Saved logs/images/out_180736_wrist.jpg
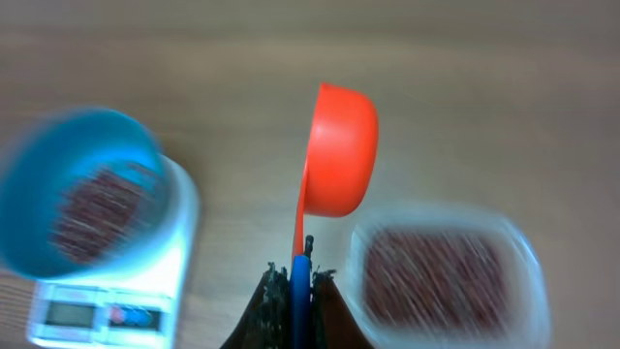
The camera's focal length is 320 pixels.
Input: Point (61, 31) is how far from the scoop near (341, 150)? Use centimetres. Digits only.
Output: 62.5
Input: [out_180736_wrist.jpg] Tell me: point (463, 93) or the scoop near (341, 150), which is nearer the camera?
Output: scoop near (341, 150)
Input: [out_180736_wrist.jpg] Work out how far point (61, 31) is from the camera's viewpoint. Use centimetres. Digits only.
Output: 52.4
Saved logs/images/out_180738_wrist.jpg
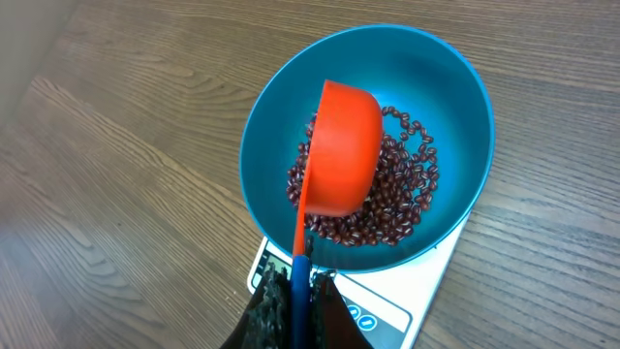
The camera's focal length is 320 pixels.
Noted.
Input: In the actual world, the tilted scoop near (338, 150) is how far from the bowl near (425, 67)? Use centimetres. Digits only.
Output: 12.8
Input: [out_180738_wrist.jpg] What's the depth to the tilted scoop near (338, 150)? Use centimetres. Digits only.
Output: 13.4
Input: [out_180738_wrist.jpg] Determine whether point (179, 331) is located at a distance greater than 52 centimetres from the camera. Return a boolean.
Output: false
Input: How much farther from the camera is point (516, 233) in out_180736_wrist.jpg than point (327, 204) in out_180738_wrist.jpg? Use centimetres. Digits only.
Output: 20.1
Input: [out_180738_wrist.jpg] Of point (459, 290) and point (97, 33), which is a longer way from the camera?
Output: point (97, 33)
